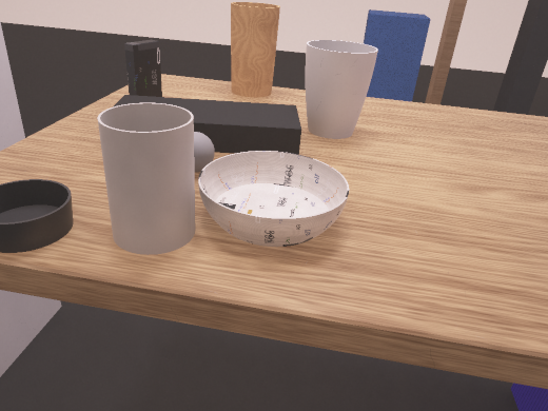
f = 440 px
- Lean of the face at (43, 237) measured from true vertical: 5 degrees
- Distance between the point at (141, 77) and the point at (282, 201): 30 cm
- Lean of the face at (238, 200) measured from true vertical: 90 degrees
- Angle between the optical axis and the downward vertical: 61 degrees
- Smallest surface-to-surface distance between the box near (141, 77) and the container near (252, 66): 15 cm
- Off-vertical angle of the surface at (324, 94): 7 degrees
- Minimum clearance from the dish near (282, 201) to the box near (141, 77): 24 cm
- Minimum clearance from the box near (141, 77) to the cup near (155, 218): 25 cm
